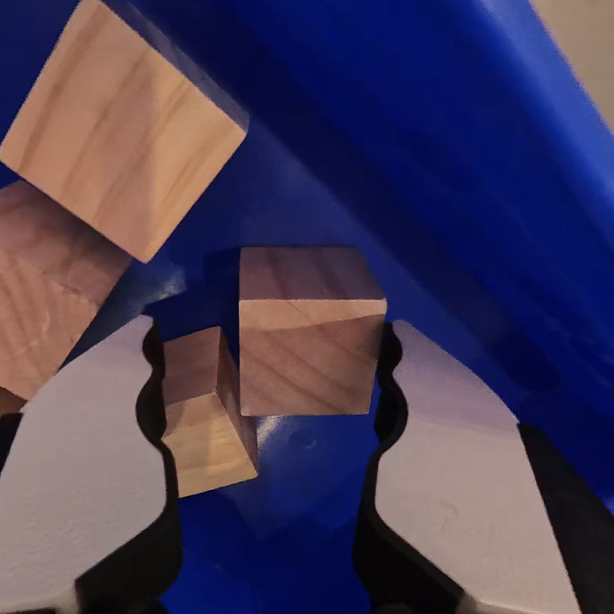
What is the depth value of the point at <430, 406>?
That's 9.5 centimetres.
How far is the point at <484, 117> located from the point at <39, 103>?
It's about 8.6 centimetres.
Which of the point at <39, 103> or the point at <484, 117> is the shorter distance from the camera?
The point at <484, 117> is nearer the lens.
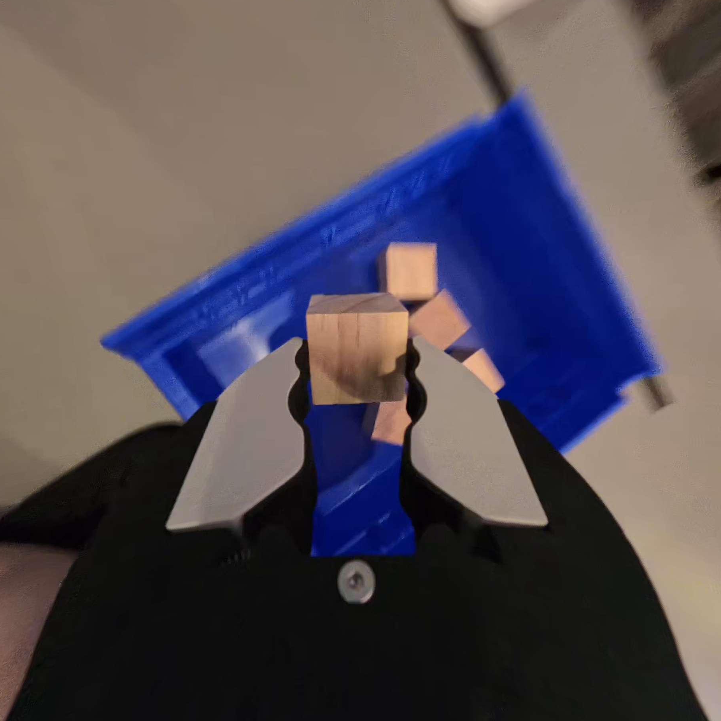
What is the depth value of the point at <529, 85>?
That's 30.4 centimetres.
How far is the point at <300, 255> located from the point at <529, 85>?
It's about 29.6 centimetres.
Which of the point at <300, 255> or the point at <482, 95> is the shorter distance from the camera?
The point at <300, 255> is nearer the lens.
